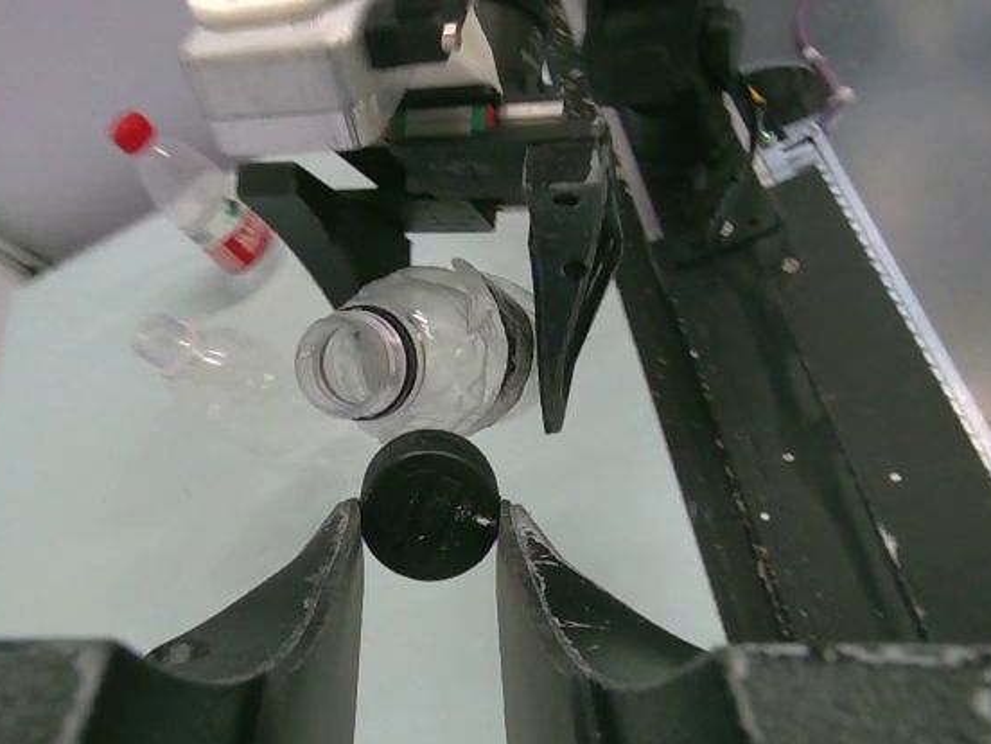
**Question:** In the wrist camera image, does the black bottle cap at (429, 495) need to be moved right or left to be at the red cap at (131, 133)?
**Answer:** Left.

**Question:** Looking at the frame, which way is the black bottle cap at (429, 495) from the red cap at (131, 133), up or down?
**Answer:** Down.

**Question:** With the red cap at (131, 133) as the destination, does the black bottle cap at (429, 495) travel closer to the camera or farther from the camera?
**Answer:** Farther.

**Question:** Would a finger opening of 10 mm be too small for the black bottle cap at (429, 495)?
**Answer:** Yes.

